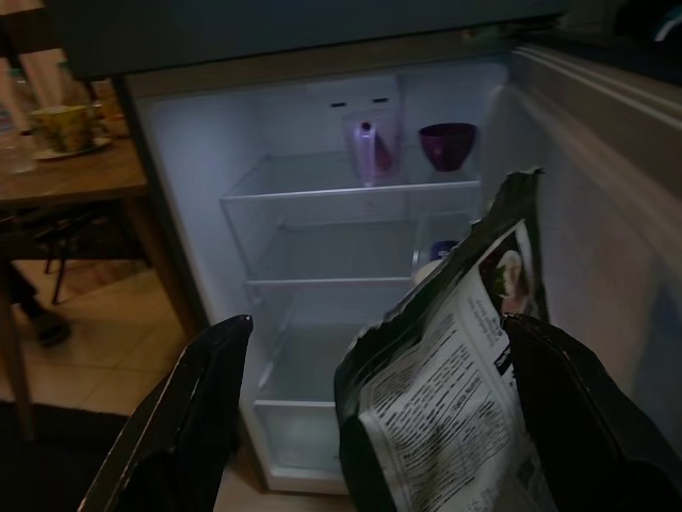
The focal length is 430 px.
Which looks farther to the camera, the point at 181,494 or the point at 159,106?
the point at 159,106

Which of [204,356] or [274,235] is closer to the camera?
[204,356]

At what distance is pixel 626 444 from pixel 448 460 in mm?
79

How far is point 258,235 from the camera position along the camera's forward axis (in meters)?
0.79

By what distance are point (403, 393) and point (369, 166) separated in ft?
1.78

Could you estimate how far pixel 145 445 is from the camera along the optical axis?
66 millimetres

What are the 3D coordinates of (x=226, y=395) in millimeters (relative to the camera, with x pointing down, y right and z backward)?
(30, -24, -88)

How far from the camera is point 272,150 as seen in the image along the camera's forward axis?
0.84 m

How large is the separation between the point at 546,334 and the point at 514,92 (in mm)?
382

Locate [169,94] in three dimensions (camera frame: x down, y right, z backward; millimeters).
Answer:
(-185, -210, -517)

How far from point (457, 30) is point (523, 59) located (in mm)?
66

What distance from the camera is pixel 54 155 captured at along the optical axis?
38.45 inches

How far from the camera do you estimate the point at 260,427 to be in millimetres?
783

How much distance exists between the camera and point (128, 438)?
0.07 meters

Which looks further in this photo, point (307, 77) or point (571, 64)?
point (307, 77)

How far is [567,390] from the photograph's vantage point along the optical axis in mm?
80

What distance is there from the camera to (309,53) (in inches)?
18.38
